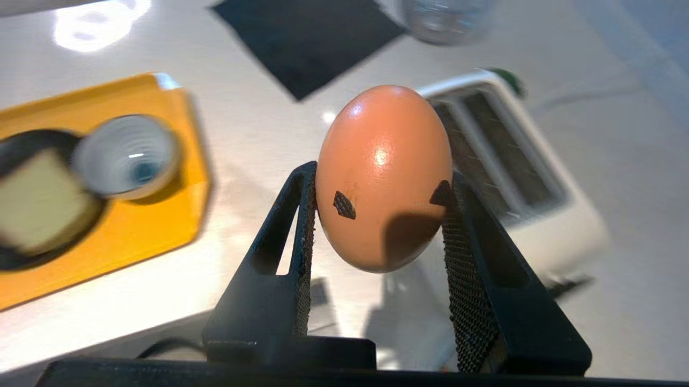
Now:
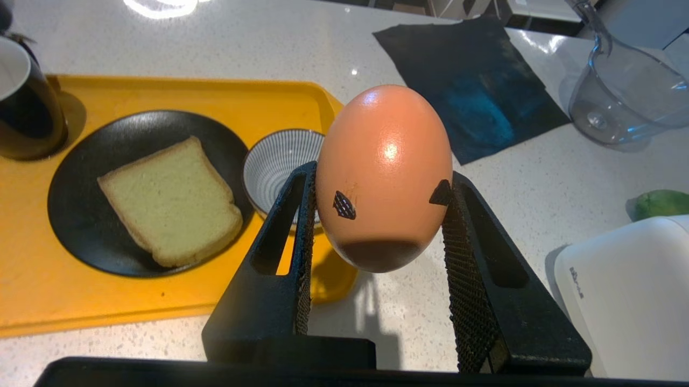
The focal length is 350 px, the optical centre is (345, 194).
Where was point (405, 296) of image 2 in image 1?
[247, 226]
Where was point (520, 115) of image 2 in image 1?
[355, 41]
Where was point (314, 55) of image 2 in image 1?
[155, 46]
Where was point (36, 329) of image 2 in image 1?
out of view
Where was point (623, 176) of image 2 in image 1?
[459, 67]
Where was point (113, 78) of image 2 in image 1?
out of view
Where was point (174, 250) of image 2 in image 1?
[39, 239]
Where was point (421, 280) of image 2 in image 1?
[261, 210]
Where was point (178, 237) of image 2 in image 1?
[41, 229]
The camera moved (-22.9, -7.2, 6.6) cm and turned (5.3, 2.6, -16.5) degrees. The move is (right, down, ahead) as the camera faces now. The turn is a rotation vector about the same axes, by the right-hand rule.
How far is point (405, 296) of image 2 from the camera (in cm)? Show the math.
In image 1: (247, 226)
Lens distortion: small
Corrected for the turn = (247, 226) rotated by (-5.3, -2.6, 16.5) degrees = (219, 227)
Shift in x = 219 − 405 = -186 px
Pixels from centre = 219 − 345 = -126 px
Depth = (focal length × move right − pixels from centre × move ahead) ÷ shift = (350 × (-22.9) − (-126) × 6.6) ÷ (-186) = (-8015 − (-831.6)) ÷ (-186) = -7183.4 ÷ (-186) = 38.6 cm
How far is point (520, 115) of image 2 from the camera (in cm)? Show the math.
In image 1: (355, 41)
Lens distortion: small
Corrected for the turn = (355, 41) rotated by (-5.3, -2.6, 16.5) degrees = (376, 85)
Shift in x = 376 − 520 = -144 px
Pixels from centre = 376 − 345 = 31 px
Depth = (focal length × move right − pixels from centre × move ahead) ÷ shift = (350 × (-22.9) − 31 × 6.6) ÷ (-144) = (-8015 − 204.6) ÷ (-144) = -8219.6 ÷ (-144) = 57.1 cm
